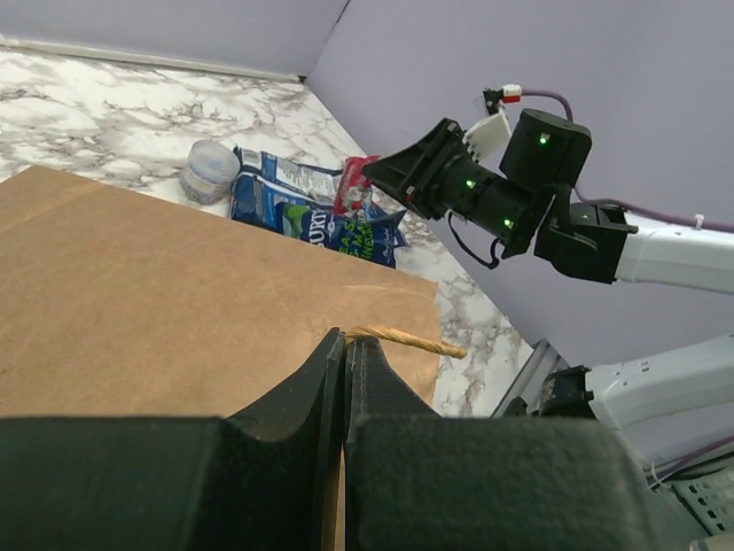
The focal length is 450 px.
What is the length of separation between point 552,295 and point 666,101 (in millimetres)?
351

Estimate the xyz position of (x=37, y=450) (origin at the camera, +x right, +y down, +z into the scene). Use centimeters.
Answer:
(-2.4, 1.2, 3.2)

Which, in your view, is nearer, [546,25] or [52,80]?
[52,80]

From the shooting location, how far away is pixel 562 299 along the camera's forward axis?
81.4 cm

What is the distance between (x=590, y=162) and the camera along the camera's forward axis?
28.46 inches

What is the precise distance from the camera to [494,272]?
0.86 meters

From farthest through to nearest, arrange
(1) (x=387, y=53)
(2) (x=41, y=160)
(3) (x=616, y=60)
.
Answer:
1. (1) (x=387, y=53)
2. (3) (x=616, y=60)
3. (2) (x=41, y=160)

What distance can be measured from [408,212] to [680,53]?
473 millimetres

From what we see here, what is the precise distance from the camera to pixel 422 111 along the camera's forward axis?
85.8 centimetres

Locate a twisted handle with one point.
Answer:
(396, 336)

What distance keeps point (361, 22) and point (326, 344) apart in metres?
0.92

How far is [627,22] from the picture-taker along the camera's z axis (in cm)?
64.8

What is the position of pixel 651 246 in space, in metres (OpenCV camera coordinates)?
(0.258, -0.032, 0.409)

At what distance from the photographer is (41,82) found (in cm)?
51.9

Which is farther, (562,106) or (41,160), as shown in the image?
(562,106)

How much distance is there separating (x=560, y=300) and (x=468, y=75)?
1.429 feet

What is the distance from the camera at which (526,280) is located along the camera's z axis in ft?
2.75

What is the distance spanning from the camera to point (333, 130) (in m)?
0.88
